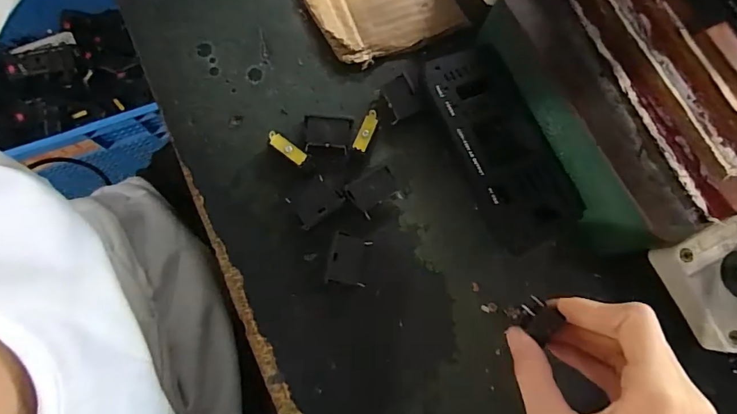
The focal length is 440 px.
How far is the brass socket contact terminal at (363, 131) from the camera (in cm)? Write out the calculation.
Edges: (375, 110), (357, 151)
Actual span ~ 3.2 cm
Span in pixels = sqrt((375 - 357)**2 + (151 - 110)**2) = 45 px
Depth = focal length * actual span / span in pixels = 440 * 3.2 / 45 = 31.3 cm
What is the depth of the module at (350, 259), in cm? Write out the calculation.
Edges: (351, 235), (343, 285)
Actual span ~ 3.5 cm
Span in pixels = sqrt((351 - 343)**2 + (285 - 235)**2) = 51 px
Depth = focal length * actual span / span in pixels = 440 * 3.5 / 51 = 30.2 cm
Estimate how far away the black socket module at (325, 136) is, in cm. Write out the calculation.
Edges: (303, 133), (354, 133)
Actual span ~ 3.7 cm
Span in pixels = 354 - 303 = 51 px
Depth = focal length * actual span / span in pixels = 440 * 3.7 / 51 = 31.9 cm
